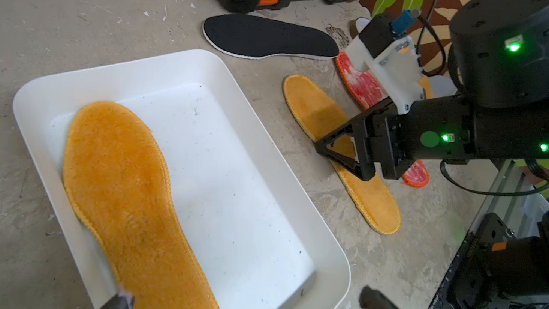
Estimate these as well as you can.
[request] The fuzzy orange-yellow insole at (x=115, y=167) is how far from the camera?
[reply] Its depth is about 21.8 centimeters.
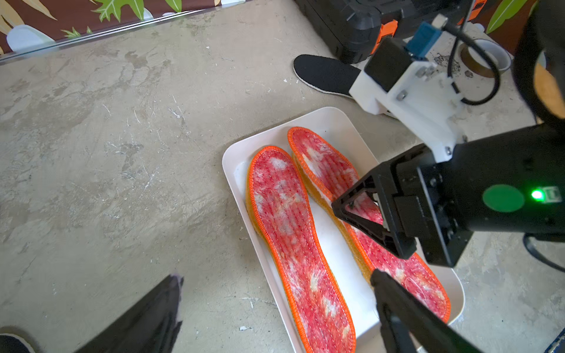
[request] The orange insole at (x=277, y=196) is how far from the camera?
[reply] Its depth is about 25.2 centimeters.
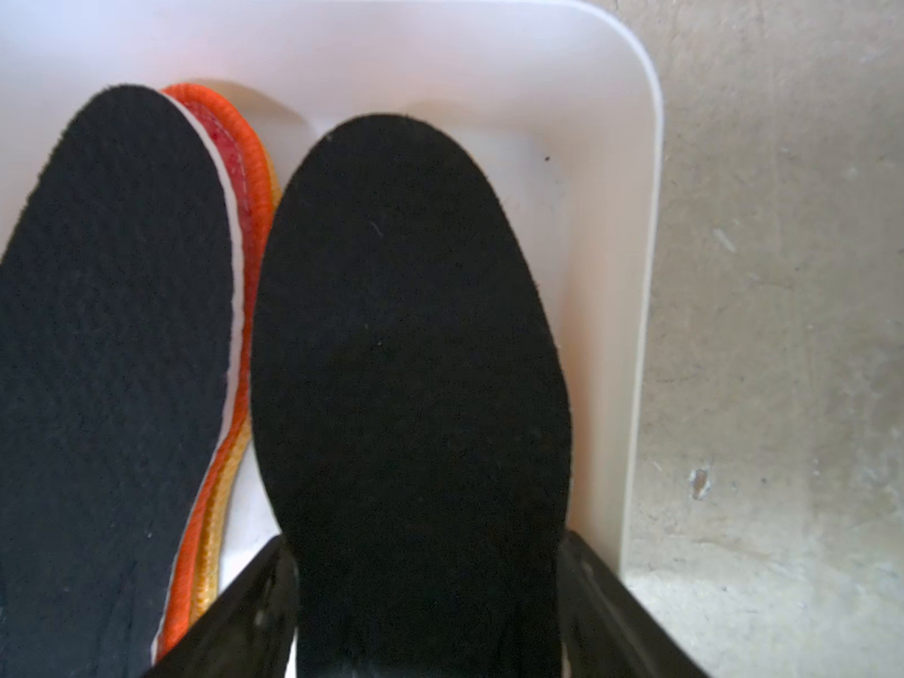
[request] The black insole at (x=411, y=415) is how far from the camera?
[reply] Its depth is about 9.2 centimeters.
